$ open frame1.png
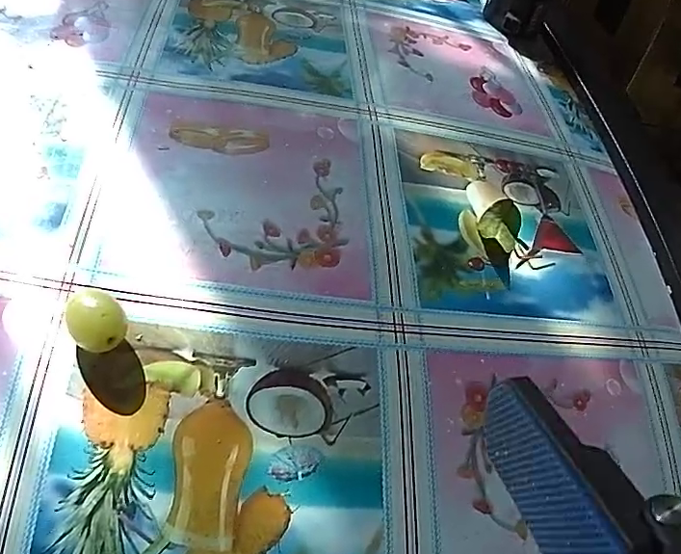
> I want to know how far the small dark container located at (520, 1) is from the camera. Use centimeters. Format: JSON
{"result_cm": 45.7}
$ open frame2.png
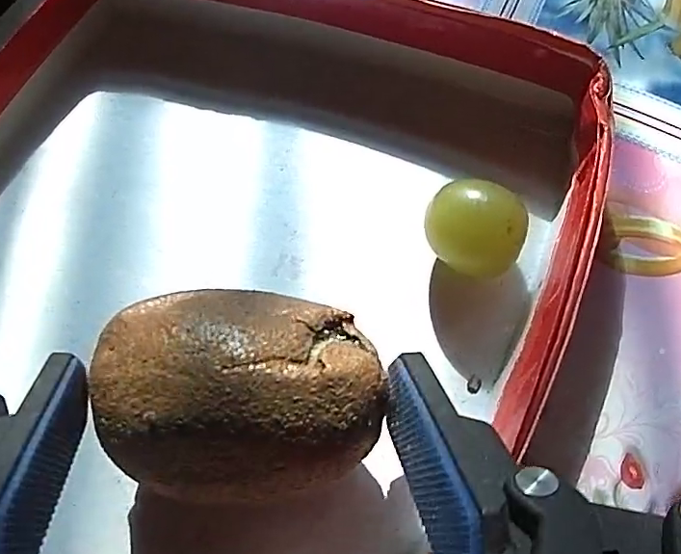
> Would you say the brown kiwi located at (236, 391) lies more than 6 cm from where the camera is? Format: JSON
{"result": true}
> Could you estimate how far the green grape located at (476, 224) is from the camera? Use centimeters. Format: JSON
{"result_cm": 13.8}
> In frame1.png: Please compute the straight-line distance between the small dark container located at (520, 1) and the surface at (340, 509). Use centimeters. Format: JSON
{"result_cm": 43.3}
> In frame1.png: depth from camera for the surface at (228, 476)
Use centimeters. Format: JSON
{"result_cm": 20.4}
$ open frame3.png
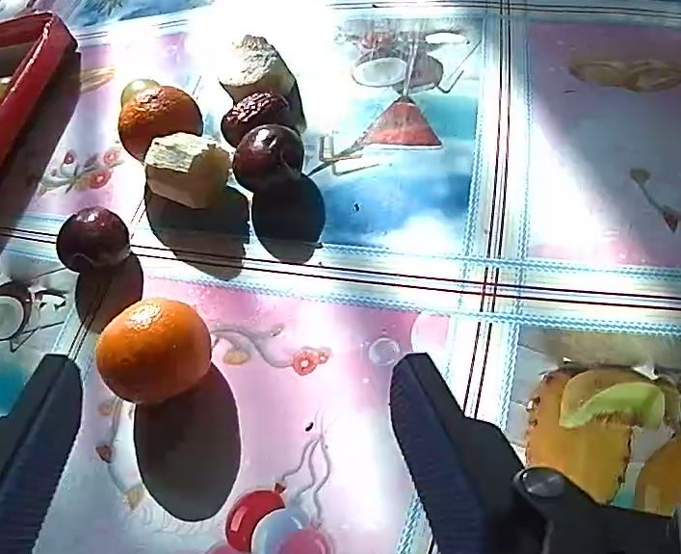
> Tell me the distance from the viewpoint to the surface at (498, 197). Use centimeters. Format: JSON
{"result_cm": 20.9}
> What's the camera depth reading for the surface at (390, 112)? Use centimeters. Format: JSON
{"result_cm": 24.0}
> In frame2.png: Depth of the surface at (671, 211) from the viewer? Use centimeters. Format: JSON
{"result_cm": 15.4}
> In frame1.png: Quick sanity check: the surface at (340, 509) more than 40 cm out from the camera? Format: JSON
{"result": false}
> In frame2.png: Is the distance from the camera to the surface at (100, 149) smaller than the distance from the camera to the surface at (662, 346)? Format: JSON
{"result": false}
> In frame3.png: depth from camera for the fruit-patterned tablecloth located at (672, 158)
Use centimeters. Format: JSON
{"result_cm": 20.0}
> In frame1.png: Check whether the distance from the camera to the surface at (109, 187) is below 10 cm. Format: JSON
{"result": false}
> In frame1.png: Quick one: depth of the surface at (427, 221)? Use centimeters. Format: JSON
{"result_cm": 31.0}
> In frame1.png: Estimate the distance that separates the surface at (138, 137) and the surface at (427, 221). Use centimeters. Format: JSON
{"result_cm": 15.8}
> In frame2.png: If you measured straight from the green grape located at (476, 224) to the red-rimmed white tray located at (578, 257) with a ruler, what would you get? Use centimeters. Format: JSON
{"result_cm": 2.7}
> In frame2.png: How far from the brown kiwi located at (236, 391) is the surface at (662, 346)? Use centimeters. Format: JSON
{"result_cm": 11.0}
